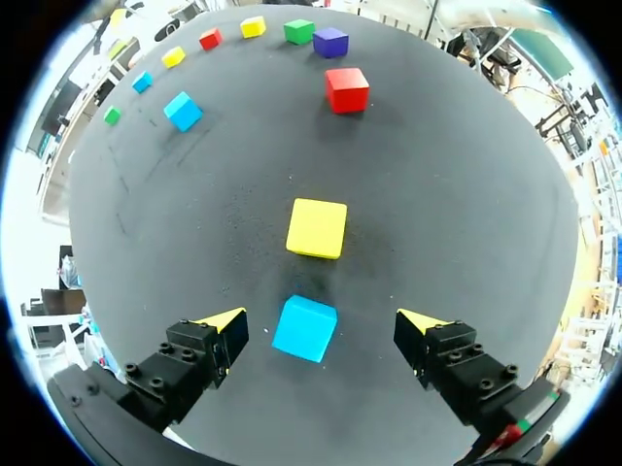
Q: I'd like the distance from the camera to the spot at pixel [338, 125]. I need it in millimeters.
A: 153 mm
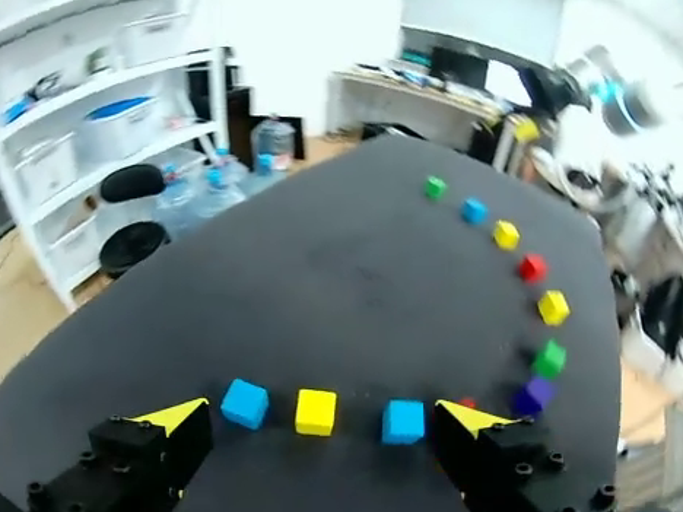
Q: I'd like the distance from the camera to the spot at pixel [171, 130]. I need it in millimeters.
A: 1383 mm
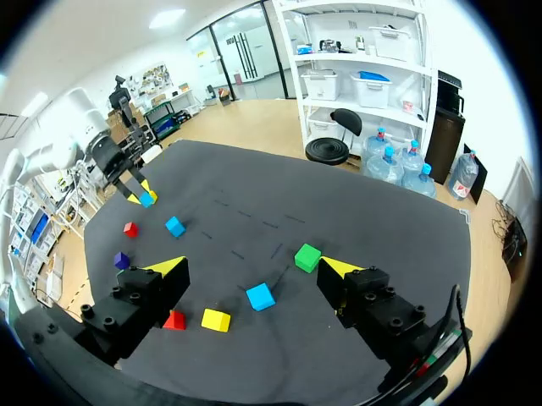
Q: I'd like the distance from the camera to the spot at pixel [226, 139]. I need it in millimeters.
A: 2524 mm
